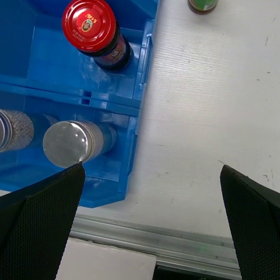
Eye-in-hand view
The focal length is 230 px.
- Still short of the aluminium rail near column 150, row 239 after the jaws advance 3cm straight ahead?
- yes
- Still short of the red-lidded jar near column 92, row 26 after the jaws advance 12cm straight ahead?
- yes
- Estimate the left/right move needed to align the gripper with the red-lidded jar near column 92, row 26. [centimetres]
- 8.0cm left
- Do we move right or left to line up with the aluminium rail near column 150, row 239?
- left
